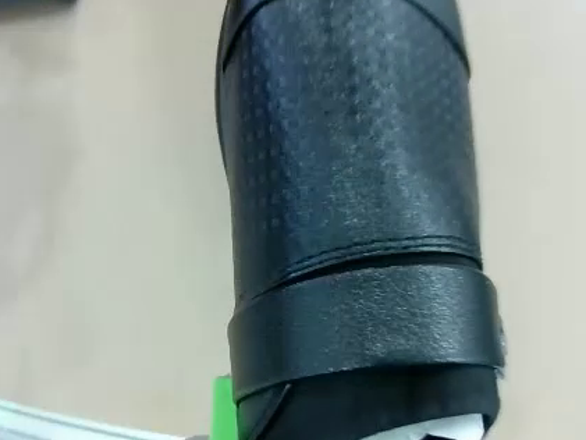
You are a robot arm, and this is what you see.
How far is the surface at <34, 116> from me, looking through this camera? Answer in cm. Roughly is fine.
43 cm.
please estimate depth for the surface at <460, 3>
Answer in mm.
430 mm.
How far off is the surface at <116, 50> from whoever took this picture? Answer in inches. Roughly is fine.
17 in.
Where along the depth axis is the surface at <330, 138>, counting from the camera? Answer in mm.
118 mm.
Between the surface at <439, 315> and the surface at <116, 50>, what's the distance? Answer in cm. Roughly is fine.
43 cm.
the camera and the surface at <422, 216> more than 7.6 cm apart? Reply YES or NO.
YES.
